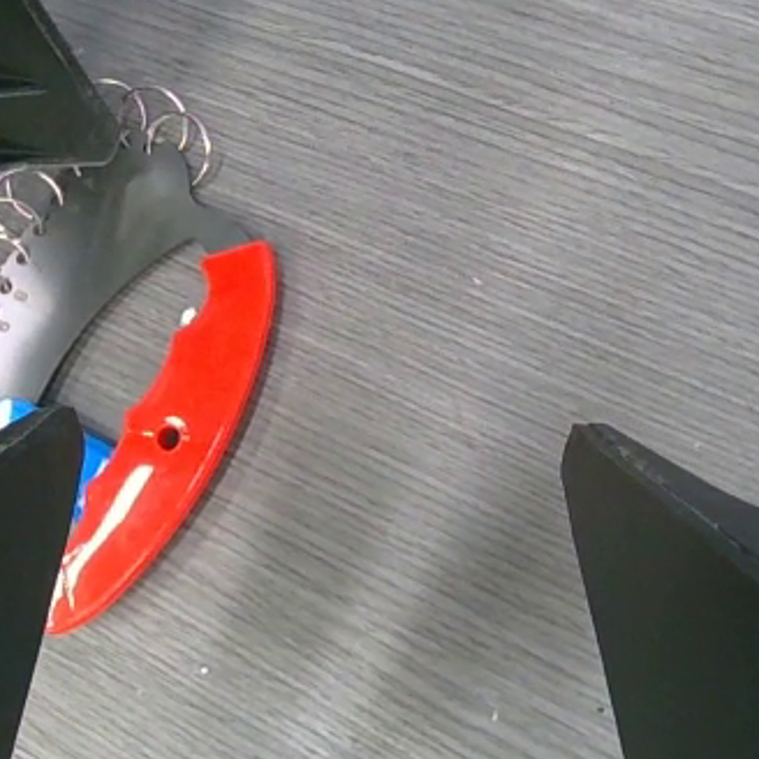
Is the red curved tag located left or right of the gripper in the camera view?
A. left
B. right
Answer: A
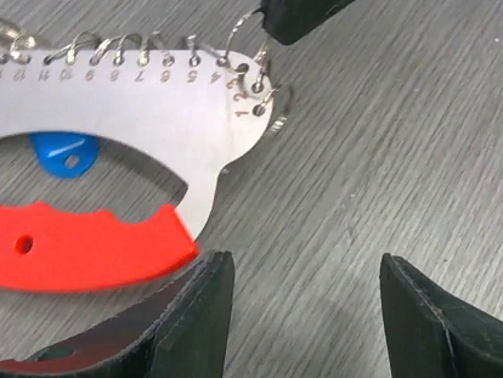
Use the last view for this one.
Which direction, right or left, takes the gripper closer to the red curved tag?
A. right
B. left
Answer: B
